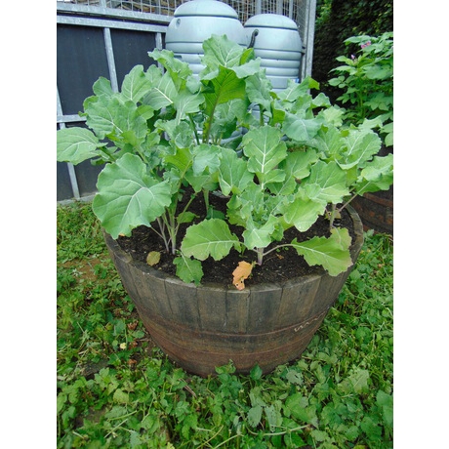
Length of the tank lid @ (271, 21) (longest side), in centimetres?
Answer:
38.0 cm or so.
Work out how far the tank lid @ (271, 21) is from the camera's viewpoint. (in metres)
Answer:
3.609 m.
